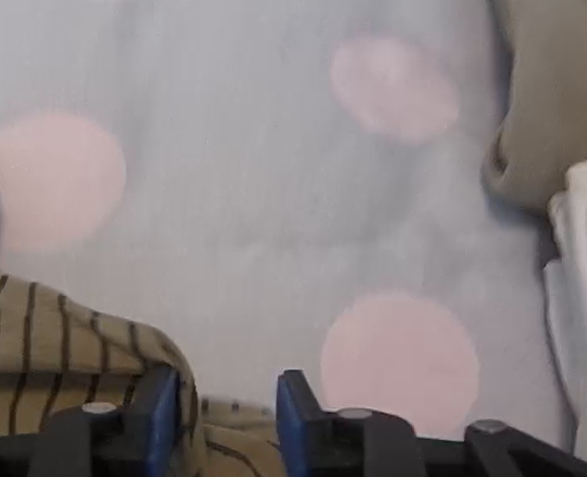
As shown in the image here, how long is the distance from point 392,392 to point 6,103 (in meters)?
0.222

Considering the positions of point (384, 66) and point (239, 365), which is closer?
point (239, 365)

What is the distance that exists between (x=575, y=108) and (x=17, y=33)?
280 millimetres

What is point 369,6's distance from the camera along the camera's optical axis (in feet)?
1.113

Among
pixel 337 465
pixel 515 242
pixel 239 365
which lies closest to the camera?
pixel 337 465

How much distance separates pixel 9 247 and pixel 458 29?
0.277 metres

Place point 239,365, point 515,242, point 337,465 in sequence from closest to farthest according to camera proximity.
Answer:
point 337,465, point 239,365, point 515,242

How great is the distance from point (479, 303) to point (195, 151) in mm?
150

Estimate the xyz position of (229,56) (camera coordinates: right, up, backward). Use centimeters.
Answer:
(-3.2, 9.3, -30.3)

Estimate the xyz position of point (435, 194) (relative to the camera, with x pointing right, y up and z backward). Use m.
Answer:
(0.070, 0.021, -0.297)

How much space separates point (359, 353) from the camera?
0.258m

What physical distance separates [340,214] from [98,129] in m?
0.118

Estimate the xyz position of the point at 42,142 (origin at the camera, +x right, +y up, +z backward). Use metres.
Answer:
(-0.115, 0.045, -0.264)

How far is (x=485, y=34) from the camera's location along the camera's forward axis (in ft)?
1.152

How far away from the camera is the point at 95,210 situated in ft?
0.843

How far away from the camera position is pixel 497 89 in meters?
0.335

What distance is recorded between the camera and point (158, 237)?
10.18 inches

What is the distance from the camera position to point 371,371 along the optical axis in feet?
0.840

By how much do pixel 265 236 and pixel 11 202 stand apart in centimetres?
11.3

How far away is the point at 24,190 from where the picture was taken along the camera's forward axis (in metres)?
0.253

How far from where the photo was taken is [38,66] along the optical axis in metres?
0.278

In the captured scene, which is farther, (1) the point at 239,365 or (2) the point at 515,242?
(2) the point at 515,242
